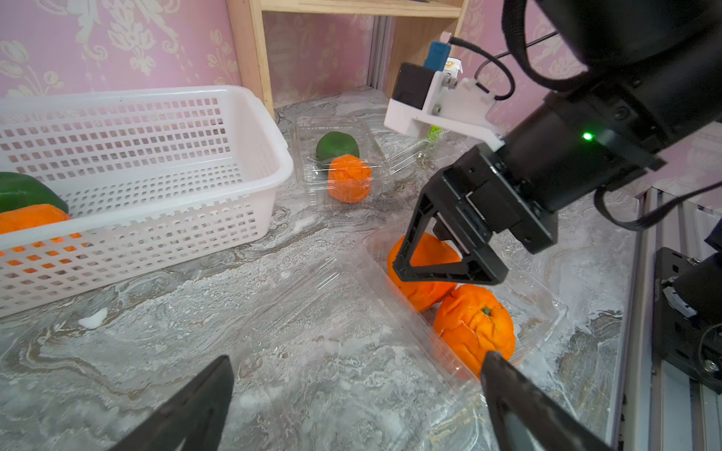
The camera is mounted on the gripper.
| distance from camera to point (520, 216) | 14 centimetres. |
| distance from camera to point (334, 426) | 20 centimetres. |
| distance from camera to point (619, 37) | 10 centimetres. |
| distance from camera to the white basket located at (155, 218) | 22 centimetres. |
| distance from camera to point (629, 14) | 9 centimetres. |
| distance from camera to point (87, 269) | 23 centimetres. |
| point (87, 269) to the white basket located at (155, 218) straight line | 8 centimetres. |
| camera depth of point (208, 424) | 8 centimetres. |
